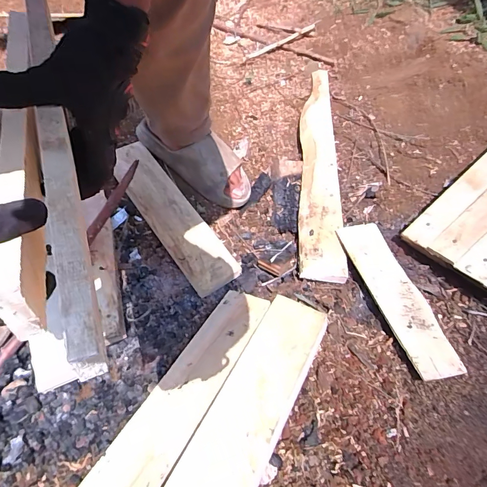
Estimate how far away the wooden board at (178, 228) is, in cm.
71.3
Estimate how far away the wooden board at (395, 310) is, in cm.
63.6
